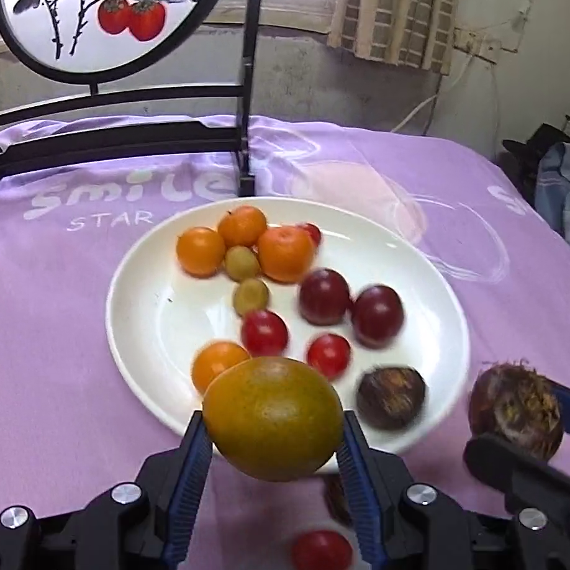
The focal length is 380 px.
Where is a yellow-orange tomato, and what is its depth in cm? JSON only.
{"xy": [200, 248], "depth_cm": 28.2}
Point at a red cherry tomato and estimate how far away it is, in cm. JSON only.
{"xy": [321, 554], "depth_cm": 16.1}
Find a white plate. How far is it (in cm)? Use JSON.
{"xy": [162, 315], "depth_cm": 26.9}
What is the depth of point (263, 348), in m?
0.239
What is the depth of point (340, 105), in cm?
97.1
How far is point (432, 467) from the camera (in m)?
0.219
